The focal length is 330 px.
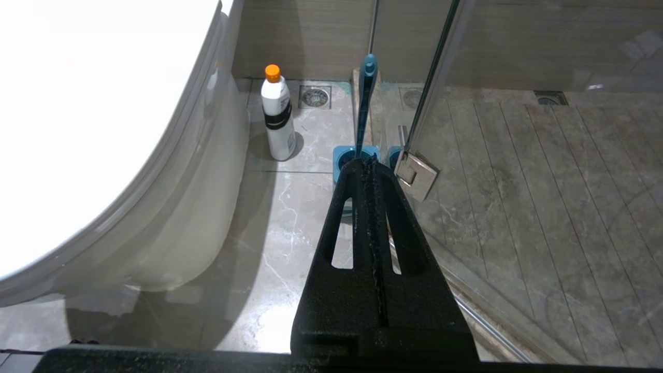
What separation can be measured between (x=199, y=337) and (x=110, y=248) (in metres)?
0.33

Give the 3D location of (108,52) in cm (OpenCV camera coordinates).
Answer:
(-29.0, -18.4, 44.6)

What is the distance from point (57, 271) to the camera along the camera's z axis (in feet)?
1.06

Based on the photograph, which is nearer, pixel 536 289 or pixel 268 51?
pixel 536 289

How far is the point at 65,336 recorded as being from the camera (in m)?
0.60

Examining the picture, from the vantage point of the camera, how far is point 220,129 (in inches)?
23.81

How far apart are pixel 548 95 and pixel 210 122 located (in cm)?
40.7

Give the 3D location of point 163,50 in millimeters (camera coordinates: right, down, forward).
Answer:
(-212, -182, 438)

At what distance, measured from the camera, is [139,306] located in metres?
0.63

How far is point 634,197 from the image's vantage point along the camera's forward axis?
35.8cm

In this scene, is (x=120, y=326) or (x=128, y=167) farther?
(x=120, y=326)

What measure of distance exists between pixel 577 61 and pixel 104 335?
0.79 metres

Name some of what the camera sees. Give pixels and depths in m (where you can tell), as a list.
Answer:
- cleaner [276,113]: 0.701 m
- toilet brush [365,98]

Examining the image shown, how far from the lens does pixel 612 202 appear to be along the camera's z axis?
36.5 cm

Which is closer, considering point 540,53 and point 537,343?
point 540,53

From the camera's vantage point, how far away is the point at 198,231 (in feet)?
1.97

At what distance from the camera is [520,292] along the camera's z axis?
0.50 meters

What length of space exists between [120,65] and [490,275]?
608 millimetres
